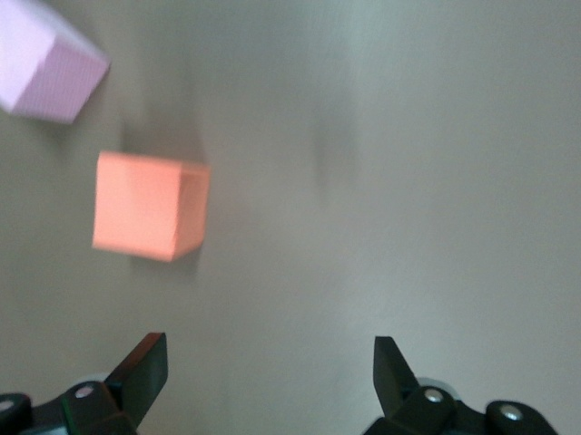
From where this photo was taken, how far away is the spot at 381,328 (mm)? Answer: approximately 296mm
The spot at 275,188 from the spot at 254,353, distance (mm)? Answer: approximately 148mm
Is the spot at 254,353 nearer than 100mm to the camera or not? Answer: nope
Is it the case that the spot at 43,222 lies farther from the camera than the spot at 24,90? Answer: yep
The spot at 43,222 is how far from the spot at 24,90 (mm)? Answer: approximately 125mm
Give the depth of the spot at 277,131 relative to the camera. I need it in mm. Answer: approximately 280mm
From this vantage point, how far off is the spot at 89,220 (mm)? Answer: approximately 306mm
